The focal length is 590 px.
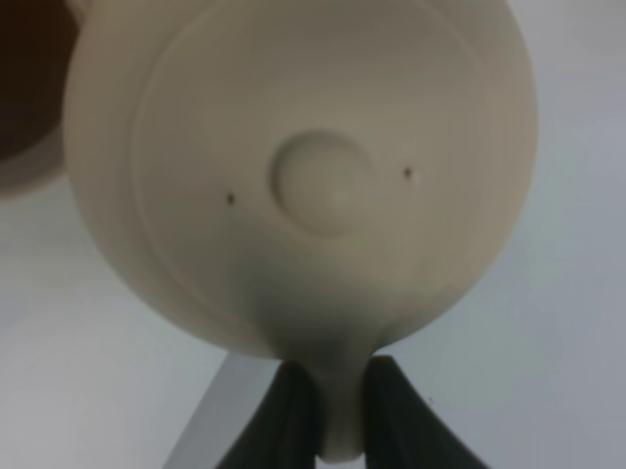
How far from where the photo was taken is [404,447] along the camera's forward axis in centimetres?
8.3

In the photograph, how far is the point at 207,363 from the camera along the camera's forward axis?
0.377 m

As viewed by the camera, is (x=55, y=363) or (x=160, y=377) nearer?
(x=55, y=363)

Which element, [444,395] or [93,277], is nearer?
[93,277]

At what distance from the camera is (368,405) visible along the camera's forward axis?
0.103 m

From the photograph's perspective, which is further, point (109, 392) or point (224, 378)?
point (224, 378)

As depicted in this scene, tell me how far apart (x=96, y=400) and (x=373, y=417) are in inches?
9.75

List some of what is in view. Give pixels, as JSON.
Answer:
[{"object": "brown teapot", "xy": [313, 176]}]

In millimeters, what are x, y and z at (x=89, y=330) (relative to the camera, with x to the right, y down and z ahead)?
(-104, 44, 276)

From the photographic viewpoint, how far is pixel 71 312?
0.261 m

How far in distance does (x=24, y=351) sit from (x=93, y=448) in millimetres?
105

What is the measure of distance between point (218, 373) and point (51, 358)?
14.1 cm

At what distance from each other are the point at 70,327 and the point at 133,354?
0.051m

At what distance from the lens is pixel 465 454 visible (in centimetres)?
8.2

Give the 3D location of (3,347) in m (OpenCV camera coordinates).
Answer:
(-0.126, 0.045, 0.242)

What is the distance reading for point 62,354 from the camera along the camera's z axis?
0.888 feet

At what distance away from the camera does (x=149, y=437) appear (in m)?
0.371

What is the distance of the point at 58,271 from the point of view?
0.243 m
